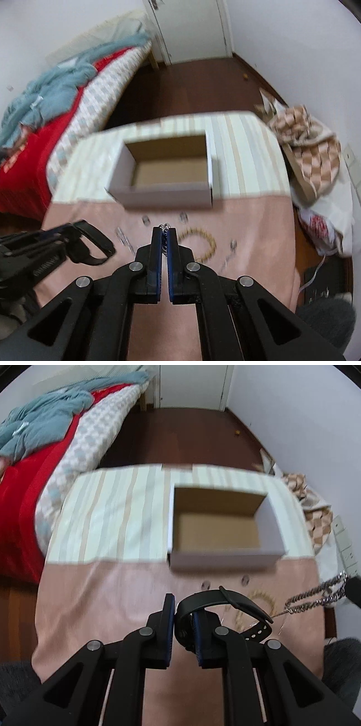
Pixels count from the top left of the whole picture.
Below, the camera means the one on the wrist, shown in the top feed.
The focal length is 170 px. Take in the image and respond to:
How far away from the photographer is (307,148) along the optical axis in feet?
1.954

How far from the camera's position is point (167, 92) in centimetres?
145.7

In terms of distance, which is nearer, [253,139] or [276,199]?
[276,199]

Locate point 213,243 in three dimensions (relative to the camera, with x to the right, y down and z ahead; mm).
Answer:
(55, 102, 262)

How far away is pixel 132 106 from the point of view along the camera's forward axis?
1435mm

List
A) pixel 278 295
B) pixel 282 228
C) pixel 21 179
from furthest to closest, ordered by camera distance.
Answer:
pixel 21 179 > pixel 282 228 > pixel 278 295

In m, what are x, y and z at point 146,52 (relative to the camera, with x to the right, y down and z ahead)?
(-0.291, -1.257, 1.308)

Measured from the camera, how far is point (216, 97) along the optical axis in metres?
1.268

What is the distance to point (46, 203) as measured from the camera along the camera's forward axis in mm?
471

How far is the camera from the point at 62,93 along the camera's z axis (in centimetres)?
60.5

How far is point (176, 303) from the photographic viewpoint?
0.063 metres

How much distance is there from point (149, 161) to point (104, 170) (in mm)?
121

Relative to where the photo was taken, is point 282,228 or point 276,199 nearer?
point 282,228

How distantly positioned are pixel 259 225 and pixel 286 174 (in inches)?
5.46

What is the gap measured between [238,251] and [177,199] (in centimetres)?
13.6

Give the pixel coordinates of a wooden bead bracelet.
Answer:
(199, 243)

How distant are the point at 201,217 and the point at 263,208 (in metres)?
0.113

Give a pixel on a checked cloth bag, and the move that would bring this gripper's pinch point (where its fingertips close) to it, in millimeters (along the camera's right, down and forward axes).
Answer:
(306, 144), offset (561, -204, 453)

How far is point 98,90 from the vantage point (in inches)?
27.65
